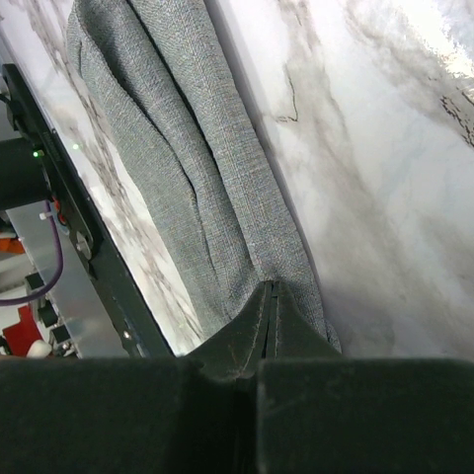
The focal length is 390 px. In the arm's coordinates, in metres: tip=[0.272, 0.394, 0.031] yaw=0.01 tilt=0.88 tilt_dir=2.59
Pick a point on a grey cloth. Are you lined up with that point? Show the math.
Grey cloth: pixel (147, 56)
Spot straight below the gripper: (300, 276)
Error right in the image ~ -0.067 m
Error up in the image ~ 0.083 m
Image right, in the arm's axes = (cos(yaw), sin(yaw)) = (cos(0.01), sin(0.01)) = (1.000, 0.010)
Image up, in the arm's axes = (-sin(yaw), cos(yaw)) = (-0.010, 1.000)
Move = error right * image right + error up * image up = -0.067 * (1.000, 0.010) + 0.083 * (-0.010, 1.000) = (-0.068, 0.082) m
Goal = tip + move = (0.272, 0.394) + (-0.068, 0.082) = (0.204, 0.476) m
Distance to move = sqrt((-0.068)**2 + 0.082**2) = 0.107 m
Lined up (within 0.02 m)? 0.107 >= 0.02, so no
